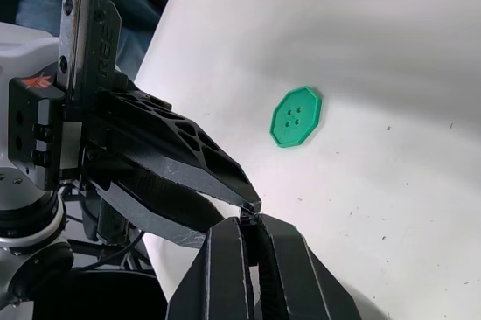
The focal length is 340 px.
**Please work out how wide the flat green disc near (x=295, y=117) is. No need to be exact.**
5 cm

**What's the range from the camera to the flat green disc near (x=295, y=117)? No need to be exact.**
25 cm

